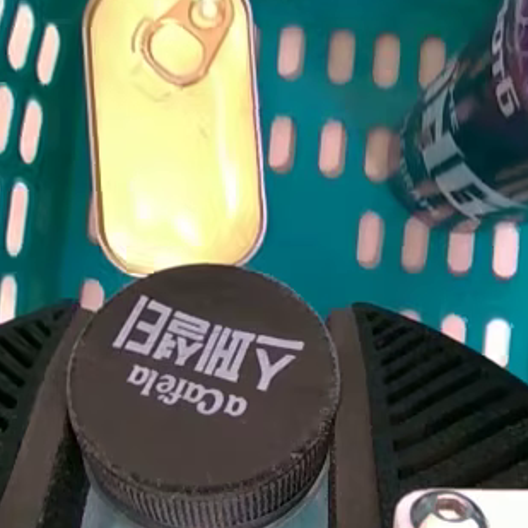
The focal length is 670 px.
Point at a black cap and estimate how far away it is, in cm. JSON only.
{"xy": [204, 375], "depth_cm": 9.7}
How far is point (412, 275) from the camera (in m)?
0.27
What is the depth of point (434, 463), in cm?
8.4
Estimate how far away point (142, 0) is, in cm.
21.7
